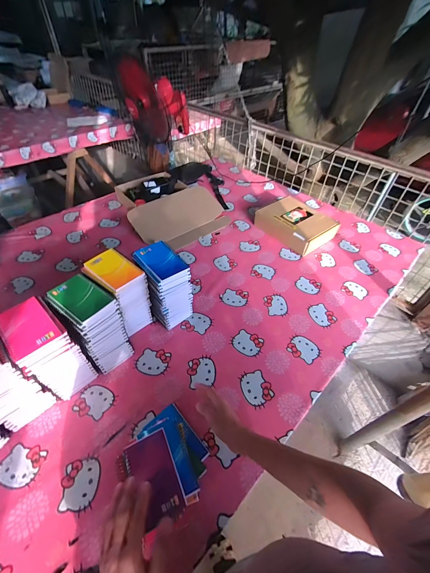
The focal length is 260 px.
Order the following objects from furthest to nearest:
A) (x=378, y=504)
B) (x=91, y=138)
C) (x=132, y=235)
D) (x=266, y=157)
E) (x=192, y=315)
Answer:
1. (x=91, y=138)
2. (x=266, y=157)
3. (x=132, y=235)
4. (x=192, y=315)
5. (x=378, y=504)

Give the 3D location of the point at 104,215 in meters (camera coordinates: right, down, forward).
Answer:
(-0.497, -0.322, 1.156)

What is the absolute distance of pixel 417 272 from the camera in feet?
3.988

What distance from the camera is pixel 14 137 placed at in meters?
1.893

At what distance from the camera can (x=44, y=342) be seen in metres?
0.472

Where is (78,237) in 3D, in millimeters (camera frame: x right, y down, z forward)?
(-556, -201, 1045)

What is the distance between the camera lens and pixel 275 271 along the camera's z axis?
3.037 ft

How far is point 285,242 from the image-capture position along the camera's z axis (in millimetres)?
1031

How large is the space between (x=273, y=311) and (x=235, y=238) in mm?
388

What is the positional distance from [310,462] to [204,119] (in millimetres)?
1891

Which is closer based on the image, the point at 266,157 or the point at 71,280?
the point at 71,280

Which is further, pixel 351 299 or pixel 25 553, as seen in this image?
pixel 351 299

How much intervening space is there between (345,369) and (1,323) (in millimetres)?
1781

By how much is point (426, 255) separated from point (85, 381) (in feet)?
4.660

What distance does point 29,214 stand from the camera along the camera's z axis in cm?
207.3

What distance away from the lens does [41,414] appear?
0.587m

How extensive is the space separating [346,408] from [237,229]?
49.23 inches

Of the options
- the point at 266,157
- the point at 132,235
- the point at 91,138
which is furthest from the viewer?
the point at 91,138

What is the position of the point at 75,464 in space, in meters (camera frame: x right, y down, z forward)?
(-0.283, 0.360, 0.519)

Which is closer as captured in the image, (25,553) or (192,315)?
(25,553)

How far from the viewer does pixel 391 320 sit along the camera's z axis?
1.363m

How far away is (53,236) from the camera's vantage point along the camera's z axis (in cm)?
104.5

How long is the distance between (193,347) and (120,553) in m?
0.411
